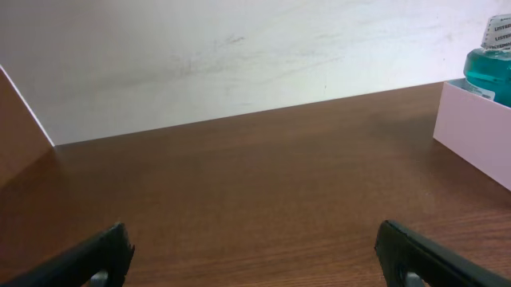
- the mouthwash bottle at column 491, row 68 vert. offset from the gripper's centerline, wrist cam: Up: 1.8 centimeters.
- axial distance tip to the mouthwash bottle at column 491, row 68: 24.9 centimeters.
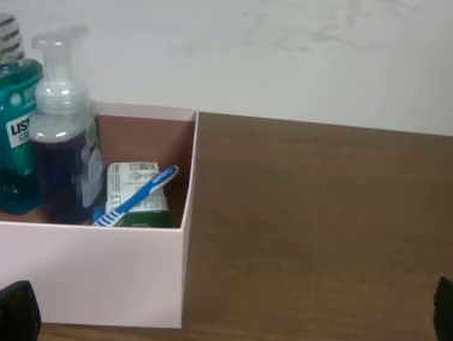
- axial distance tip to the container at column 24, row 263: 12.4 centimeters.
